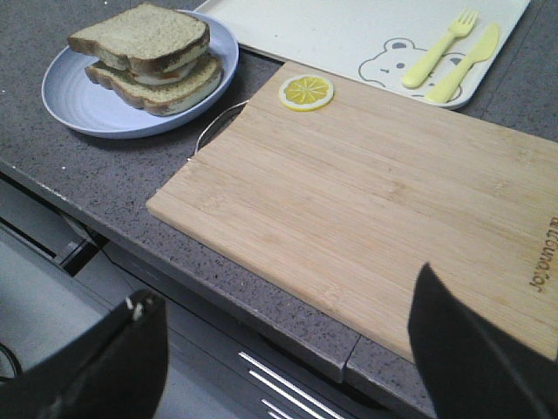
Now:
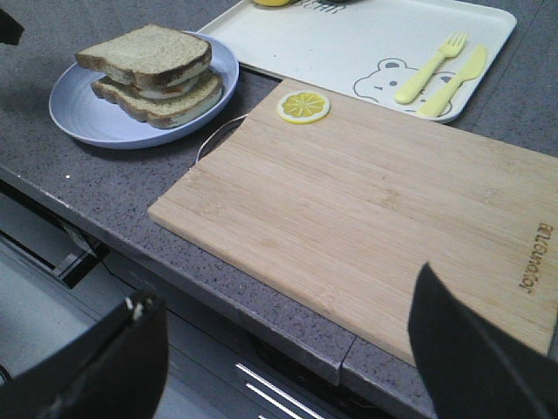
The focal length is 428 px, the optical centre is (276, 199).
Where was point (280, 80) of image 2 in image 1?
[282, 63]
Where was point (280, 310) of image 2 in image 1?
[282, 308]
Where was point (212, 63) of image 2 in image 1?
[210, 45]
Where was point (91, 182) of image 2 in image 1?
[87, 173]
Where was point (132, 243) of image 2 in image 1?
[130, 237]
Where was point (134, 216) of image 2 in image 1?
[133, 209]
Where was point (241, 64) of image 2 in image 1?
[240, 45]
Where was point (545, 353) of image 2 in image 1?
[554, 353]
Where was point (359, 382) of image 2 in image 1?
[364, 383]
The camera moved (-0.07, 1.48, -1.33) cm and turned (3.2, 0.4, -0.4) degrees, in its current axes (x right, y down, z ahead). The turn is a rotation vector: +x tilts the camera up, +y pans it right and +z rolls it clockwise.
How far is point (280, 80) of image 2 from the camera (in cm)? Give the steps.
Same point in image 1: (282, 63)
Lens distortion: small
Without the rotation = (282, 63) rotated by (-3.2, -0.4, 0.4) degrees = (280, 89)
Parallax in y = 89 − 80 = 9 px, too small to triangulate
Depth ≈ 54.3 cm
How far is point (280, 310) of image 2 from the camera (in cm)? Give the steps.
Same point in image 1: (282, 308)
Lens distortion: small
Without the rotation = (282, 308) rotated by (-3.2, -0.4, 0.4) degrees = (278, 334)
Parallax in y = 334 − 310 = 24 px
Pixels from centre = 334 − 199 = 135 px
Depth = (focal length × move down − pixels from centre × move ahead) / parallax = (428 × 1.48 − 135 × (-1.33)) / 24 = (633.44 − (-179.55)) / 24 = 812.99 / 24 = 33.9 cm
